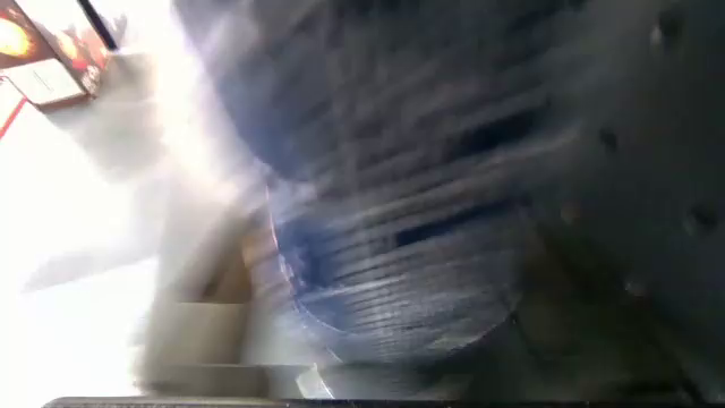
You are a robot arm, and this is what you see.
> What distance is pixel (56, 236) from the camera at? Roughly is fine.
The depth is 22 cm.
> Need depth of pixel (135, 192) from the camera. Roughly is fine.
Close to 24 cm.
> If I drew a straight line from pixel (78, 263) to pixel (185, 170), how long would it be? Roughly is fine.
~8 cm
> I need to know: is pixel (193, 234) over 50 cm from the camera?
No.
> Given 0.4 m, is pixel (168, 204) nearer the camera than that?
Yes.
